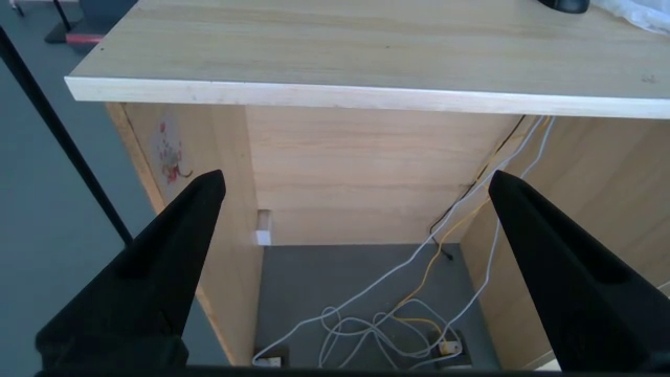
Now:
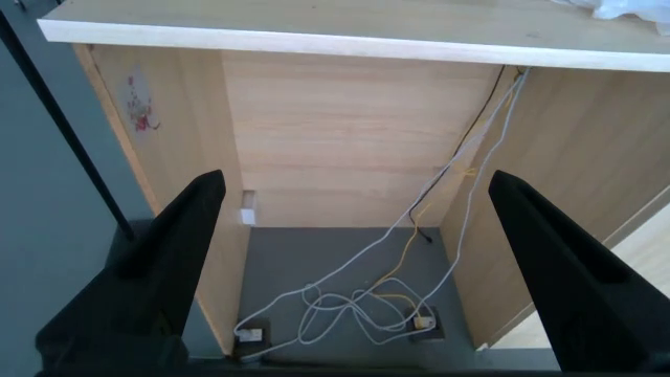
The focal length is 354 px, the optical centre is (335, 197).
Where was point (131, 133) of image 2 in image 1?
[162, 187]
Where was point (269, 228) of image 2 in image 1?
[283, 247]
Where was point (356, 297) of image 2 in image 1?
[377, 321]
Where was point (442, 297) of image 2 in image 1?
[466, 320]
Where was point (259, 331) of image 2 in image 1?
[277, 360]
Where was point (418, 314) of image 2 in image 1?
[443, 339]
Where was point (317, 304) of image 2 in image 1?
[337, 329]
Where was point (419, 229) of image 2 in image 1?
[441, 248]
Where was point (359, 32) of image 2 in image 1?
[461, 85]
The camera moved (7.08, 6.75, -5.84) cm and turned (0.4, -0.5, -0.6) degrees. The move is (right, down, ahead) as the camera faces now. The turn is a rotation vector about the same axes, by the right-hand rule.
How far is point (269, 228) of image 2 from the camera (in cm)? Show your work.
In image 1: (283, 247)
Lens distortion: small
Without the rotation = (283, 247) rotated by (-0.4, 0.5, 0.6) degrees = (286, 249)
Shift in y = 249 - 228 = 21 px
Pixels from centre = 249 - 197 = 52 px
Depth = (focal length · move down - pixels from centre · move ahead) / shift = (354 · 6.75 - 52 · (-5.84)) / 21 = (2389.5 - (-303.68)) / 21 = 2693.18 / 21 = 128.2 cm
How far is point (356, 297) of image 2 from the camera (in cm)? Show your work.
In image 1: (377, 321)
Lens distortion: small
Without the rotation = (377, 321) rotated by (-0.4, 0.5, 0.6) degrees = (379, 324)
Shift in y = 324 - 297 = 27 px
Pixels from centre = 324 - 197 = 127 px
Depth = (focal length · move down - pixels from centre · move ahead) / shift = (354 · 6.75 - 127 · (-5.84)) / 27 = (2389.5 - (-741.68)) / 27 = 3131.18 / 27 = 116.0 cm
